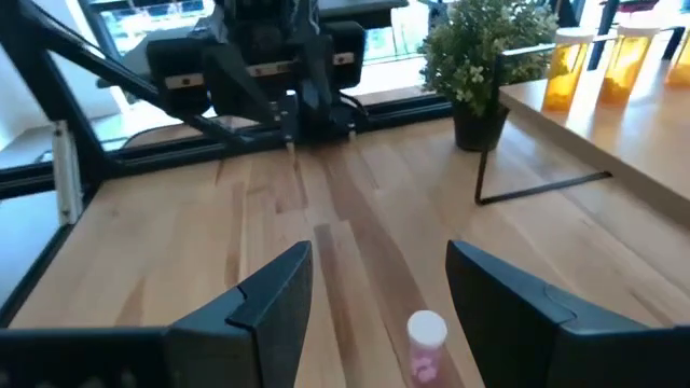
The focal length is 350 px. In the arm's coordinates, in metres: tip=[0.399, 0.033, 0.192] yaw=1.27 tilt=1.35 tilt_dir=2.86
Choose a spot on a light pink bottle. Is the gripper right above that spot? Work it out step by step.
Light pink bottle: pixel (427, 330)
Spot straight below the gripper: below the image
Gap right in the image ~ 0.028 m
Gap up in the image ~ 0.066 m
Image right, in the arm's axes = (cos(yaw), sin(yaw)) = (cos(1.27), sin(1.27)) = (0.296, 0.955)
Image up, in the arm's axes = (-sin(yaw), cos(yaw)) = (-0.955, 0.296)
Move = gap right * image right + gap up * image up = 0.028 * (0.296, 0.955) + 0.066 * (-0.955, 0.296) = (-0.055, 0.046) m
Goal = tip + move = (0.399, 0.033) + (-0.055, 0.046) = (0.344, 0.079) m
Length of the move = sqrt((-0.055)**2 + 0.046**2) = 0.072 m
Lined up (within 0.02 m)? 0.072 >= 0.02, so no
